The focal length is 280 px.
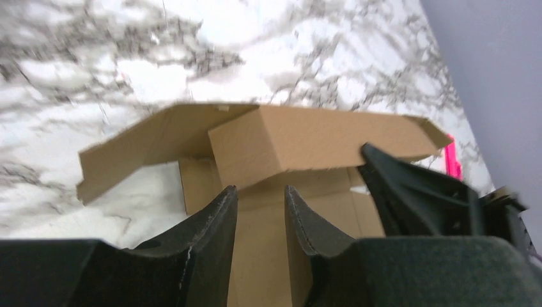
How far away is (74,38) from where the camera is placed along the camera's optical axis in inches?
8.27

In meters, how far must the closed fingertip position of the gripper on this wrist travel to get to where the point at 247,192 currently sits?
0.111

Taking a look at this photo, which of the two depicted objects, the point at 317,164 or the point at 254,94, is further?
the point at 254,94

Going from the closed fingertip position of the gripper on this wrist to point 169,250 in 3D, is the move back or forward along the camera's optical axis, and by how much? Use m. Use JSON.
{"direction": "back", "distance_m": 0.084}

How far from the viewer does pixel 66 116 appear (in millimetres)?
194

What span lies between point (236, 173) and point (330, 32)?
321mm

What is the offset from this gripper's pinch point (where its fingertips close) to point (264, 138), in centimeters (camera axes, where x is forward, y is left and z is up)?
(2.0, -0.2, 3.0)

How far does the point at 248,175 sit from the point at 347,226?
19.7 cm

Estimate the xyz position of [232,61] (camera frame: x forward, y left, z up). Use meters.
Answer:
(0.290, 0.043, 0.100)

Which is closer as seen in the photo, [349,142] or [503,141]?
[349,142]

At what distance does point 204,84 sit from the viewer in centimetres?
26.4

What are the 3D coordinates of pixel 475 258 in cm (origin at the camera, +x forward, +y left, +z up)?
(3.3, -2.4, -1.2)

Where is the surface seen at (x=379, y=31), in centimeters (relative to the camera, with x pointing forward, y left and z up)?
(49.4, -19.1, 22.4)

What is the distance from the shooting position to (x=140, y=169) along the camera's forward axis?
21.3 cm

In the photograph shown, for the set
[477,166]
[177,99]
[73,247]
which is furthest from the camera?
[477,166]

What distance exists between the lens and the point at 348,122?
0.734 ft

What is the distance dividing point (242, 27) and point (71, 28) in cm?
16.3

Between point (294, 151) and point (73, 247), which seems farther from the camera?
point (294, 151)

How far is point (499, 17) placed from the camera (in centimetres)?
57.0

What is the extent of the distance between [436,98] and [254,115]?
0.519 m

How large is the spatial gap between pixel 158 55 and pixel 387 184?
21.8 cm

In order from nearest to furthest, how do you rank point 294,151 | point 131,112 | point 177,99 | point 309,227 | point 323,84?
point 309,227 → point 294,151 → point 131,112 → point 177,99 → point 323,84

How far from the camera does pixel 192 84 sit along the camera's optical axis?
25.6 cm

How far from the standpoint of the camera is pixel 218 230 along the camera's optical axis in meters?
0.091

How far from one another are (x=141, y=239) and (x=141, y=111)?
10.0 cm

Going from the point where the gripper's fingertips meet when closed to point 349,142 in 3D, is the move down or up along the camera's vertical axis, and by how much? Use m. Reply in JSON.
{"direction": "up", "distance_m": 0.030}

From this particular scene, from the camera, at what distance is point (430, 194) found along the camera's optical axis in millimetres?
192
